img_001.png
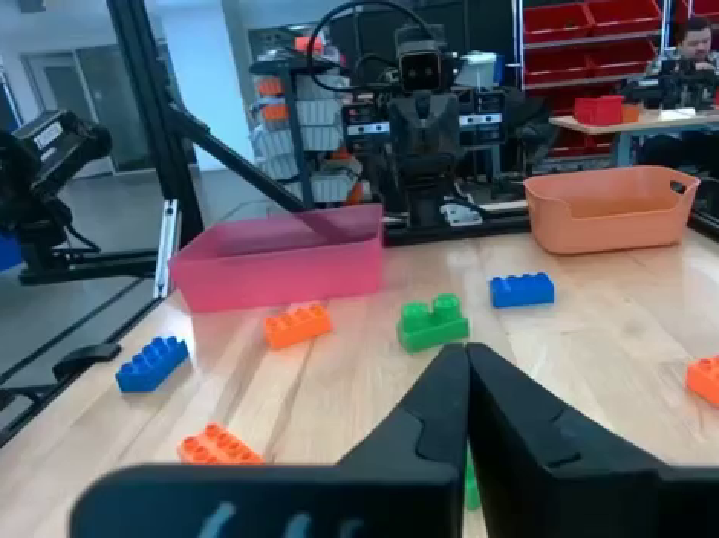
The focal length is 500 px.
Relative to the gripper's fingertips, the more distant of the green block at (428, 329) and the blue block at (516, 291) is the blue block.
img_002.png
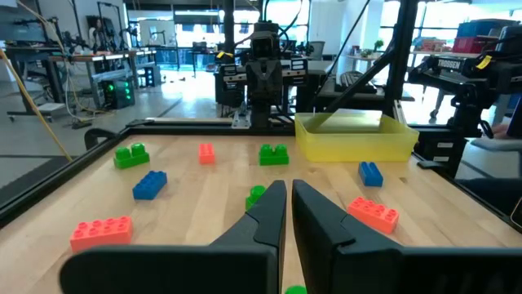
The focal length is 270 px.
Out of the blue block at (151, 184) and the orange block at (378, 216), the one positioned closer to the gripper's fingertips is the orange block.
